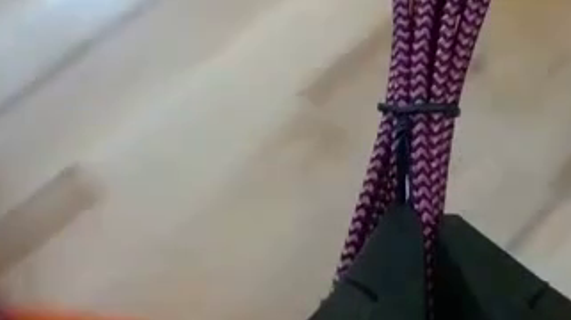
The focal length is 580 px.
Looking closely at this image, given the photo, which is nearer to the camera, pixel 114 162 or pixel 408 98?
pixel 408 98

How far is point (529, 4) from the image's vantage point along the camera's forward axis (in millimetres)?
286

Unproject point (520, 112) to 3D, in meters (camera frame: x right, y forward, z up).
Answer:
(0.115, 0.269, 0.023)

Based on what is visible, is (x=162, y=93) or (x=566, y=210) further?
(x=162, y=93)

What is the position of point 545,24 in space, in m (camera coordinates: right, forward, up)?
(0.136, 0.282, 0.071)

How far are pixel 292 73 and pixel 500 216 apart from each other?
12.2 cm

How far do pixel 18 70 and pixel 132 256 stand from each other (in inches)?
4.52

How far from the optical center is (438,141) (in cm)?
9.9

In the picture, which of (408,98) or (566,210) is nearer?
(408,98)

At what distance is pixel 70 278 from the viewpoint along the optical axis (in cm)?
27.2

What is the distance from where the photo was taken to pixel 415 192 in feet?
0.325

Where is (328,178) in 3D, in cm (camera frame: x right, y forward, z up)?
(2.1, 27.1, -0.9)

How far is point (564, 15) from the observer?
0.924 feet

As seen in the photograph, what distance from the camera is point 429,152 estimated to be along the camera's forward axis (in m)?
0.098

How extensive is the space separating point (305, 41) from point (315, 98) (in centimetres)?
3.2

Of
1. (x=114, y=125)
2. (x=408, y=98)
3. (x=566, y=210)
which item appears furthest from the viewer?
(x=114, y=125)

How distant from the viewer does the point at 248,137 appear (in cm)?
28.2

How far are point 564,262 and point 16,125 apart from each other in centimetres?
26.6

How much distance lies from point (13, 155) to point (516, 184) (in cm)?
23.7

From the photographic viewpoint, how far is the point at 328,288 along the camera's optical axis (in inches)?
10.06

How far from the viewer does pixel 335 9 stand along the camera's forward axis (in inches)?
11.73

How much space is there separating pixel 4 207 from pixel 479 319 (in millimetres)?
264

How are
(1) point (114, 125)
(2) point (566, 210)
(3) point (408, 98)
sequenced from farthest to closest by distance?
(1) point (114, 125) → (2) point (566, 210) → (3) point (408, 98)
